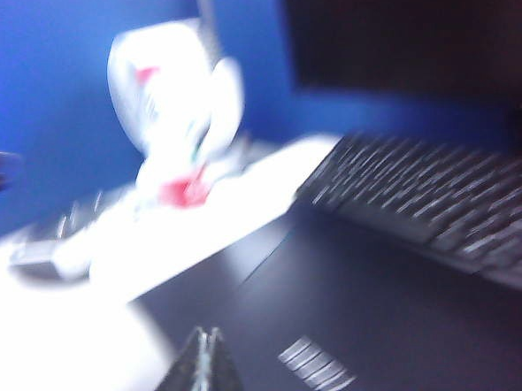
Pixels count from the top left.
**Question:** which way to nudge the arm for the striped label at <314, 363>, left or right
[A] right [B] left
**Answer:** [A]

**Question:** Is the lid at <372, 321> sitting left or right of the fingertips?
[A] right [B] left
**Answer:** [A]

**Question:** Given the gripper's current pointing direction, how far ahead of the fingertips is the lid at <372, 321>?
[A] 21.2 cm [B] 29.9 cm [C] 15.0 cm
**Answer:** [C]

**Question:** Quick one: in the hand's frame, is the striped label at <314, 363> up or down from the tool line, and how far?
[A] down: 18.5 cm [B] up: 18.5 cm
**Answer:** [A]

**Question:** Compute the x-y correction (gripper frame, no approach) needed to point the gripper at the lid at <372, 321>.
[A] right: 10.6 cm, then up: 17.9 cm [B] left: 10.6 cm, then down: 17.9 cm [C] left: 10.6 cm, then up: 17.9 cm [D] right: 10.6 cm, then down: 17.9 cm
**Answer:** [D]

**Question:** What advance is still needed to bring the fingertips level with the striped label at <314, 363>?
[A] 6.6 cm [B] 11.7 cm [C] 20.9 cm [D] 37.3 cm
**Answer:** [B]

